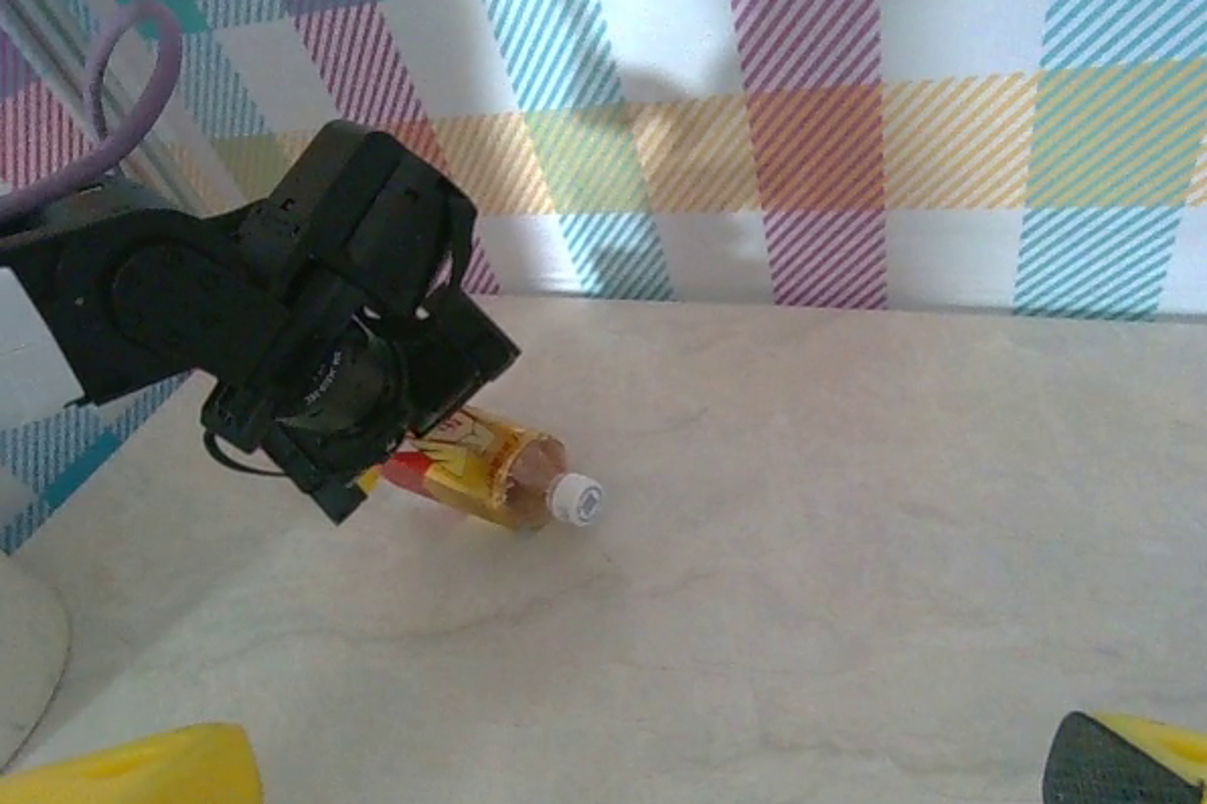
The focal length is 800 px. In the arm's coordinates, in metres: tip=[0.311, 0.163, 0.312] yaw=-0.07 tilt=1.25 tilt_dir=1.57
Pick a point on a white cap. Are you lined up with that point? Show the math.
White cap: pixel (574, 497)
Going straight down, the gripper lands: below the picture
Offset right in the picture: about -0.100 m
Offset up in the picture: about 0.283 m
Picture right, in the arm's axes = (cos(yaw), sin(yaw)) = (cos(-0.07), sin(-0.07)) = (0.998, -0.070)
Picture up, in the arm's axes = (-sin(yaw), cos(yaw)) = (0.070, 0.998)
Move = offset right * picture right + offset up * picture up = -0.100 * (0.998, -0.070) + 0.283 * (0.070, 0.998) = (-0.080, 0.289) m
New position = tip + move = (0.311, 0.163) + (-0.080, 0.289) = (0.231, 0.452) m
Distance to move = sqrt((-0.080)^2 + 0.289^2) = 0.300 m
Lined up (within 0.02 m)? 0.300 >= 0.02, so no
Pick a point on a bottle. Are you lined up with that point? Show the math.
Bottle: pixel (483, 466)
Going straight down, the gripper lands: below the picture
Offset right in the picture: about -0.157 m
Offset up in the picture: about 0.309 m
Picture right, in the arm's axes = (cos(yaw), sin(yaw)) = (cos(-0.07), sin(-0.07)) = (0.998, -0.070)
Picture up, in the arm's axes = (-sin(yaw), cos(yaw)) = (0.070, 0.998)
Move = offset right * picture right + offset up * picture up = -0.157 * (0.998, -0.070) + 0.309 * (0.070, 0.998) = (-0.135, 0.319) m
New position = tip + move = (0.311, 0.163) + (-0.135, 0.319) = (0.176, 0.482) m
Distance to move = sqrt((-0.135)^2 + 0.319^2) = 0.346 m
Lined up (within 0.02 m)? 0.346 >= 0.02, so no
